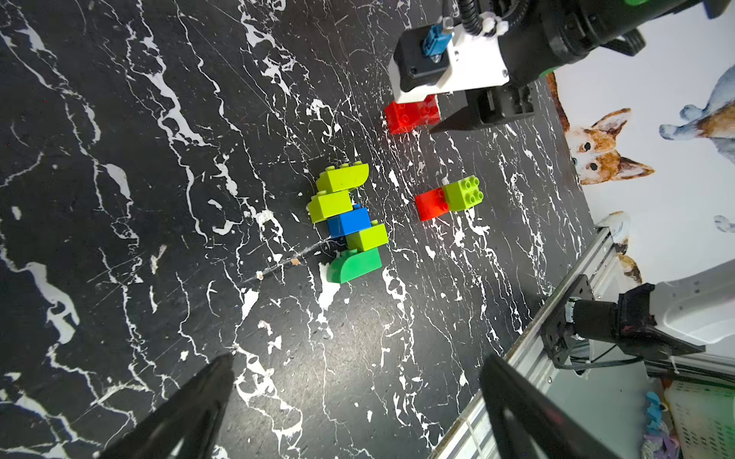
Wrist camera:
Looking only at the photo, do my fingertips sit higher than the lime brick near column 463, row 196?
No
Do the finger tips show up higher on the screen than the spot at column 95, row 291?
No
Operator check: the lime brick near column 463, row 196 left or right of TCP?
Right
